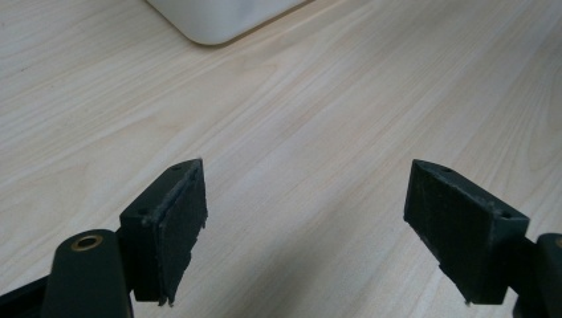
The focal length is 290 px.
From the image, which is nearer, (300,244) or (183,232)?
(183,232)

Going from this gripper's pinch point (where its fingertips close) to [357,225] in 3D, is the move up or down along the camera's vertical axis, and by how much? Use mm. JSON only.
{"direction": "down", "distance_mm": 28}

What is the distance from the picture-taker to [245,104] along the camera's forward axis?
7.31 inches

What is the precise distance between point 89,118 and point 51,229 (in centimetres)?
6.7

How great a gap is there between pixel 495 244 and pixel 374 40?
196mm

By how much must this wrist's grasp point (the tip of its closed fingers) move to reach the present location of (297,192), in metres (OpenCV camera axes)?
(-0.001, 0.011, 0.045)

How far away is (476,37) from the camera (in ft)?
0.771

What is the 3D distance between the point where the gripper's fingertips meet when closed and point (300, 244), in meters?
0.048

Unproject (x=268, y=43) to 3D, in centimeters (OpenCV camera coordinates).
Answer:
(-0.9, -8.7, 21.5)

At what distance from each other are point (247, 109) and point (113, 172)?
8.5 centimetres

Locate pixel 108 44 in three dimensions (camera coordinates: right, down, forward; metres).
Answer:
(-0.123, -0.082, 0.203)

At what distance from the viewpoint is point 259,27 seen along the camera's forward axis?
22.3cm

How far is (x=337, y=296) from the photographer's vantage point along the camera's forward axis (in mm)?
135

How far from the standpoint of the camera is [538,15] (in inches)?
10.07

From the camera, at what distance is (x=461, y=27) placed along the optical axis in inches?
9.48

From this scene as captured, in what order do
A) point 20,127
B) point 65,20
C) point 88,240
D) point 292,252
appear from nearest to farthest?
point 88,240, point 292,252, point 20,127, point 65,20

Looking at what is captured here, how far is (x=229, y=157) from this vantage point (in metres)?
0.166

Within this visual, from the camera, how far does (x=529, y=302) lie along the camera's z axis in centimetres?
6.3

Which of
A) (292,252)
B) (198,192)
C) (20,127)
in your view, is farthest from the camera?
(20,127)

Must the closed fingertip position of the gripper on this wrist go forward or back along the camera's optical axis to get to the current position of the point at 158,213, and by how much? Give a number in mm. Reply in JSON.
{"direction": "back", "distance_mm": 49}

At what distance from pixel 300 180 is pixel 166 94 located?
0.103 m

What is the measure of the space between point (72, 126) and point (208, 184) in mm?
91

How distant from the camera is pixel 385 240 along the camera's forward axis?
0.490 ft

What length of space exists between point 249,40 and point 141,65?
7.9 centimetres

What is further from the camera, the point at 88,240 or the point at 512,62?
the point at 512,62

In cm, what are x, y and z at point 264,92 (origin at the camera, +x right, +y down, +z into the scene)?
(-1.1, -4.5, 19.2)

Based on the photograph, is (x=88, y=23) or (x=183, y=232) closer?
(x=183, y=232)
